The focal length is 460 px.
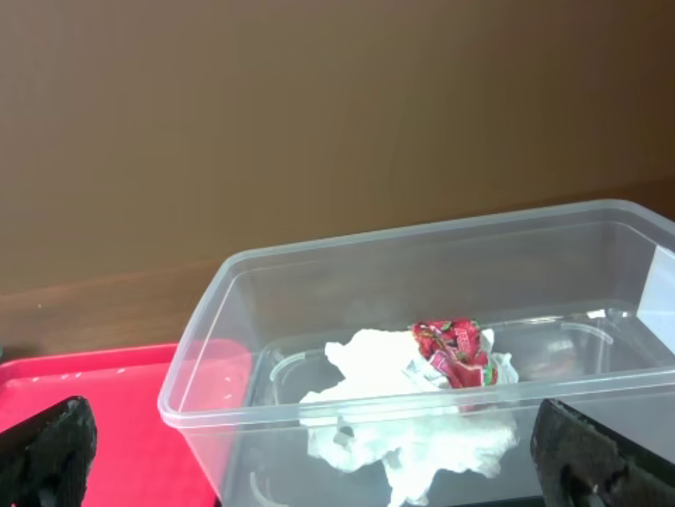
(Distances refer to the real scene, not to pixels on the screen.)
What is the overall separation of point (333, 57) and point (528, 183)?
0.971ft

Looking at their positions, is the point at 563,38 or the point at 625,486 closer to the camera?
the point at 625,486

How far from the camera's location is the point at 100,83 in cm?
53.4

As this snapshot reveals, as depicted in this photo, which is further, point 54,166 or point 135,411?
point 54,166

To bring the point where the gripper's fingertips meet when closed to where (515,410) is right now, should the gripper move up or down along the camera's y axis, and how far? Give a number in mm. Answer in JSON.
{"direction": "down", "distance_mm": 37}

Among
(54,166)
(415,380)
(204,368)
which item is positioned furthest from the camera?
(54,166)

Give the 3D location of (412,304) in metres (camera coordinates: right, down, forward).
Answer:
(0.063, 0.044, 0.392)

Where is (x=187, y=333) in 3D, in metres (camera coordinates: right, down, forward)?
(-0.093, 0.049, 0.280)

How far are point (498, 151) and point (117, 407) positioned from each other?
0.513 metres

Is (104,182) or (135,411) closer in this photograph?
(135,411)

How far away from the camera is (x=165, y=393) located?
9.26 inches

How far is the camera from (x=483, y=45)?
1.737 feet

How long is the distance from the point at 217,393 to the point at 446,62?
447mm

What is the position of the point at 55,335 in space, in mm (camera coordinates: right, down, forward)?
(-328, 96, 511)

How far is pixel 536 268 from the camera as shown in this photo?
369 mm

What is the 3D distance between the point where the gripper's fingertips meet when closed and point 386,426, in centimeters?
14.1

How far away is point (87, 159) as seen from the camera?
0.574 m

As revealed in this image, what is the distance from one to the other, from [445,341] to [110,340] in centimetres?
35.6

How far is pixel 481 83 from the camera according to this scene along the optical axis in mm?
548

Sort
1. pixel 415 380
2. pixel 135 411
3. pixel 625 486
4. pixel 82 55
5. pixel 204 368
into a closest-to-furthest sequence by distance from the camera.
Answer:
pixel 625 486 → pixel 204 368 → pixel 415 380 → pixel 135 411 → pixel 82 55

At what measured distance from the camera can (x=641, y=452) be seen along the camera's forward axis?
0.238 feet

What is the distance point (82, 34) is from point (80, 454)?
0.571m

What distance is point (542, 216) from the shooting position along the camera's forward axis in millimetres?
349

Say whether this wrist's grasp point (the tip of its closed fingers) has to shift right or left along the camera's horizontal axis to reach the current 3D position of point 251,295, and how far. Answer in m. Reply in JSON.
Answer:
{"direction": "left", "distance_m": 0.068}

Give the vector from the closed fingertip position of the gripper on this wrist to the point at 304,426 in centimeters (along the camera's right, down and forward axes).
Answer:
(-1.1, 4.9, 12.6)

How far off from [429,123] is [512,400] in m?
0.427

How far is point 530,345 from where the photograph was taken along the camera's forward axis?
37.1 cm
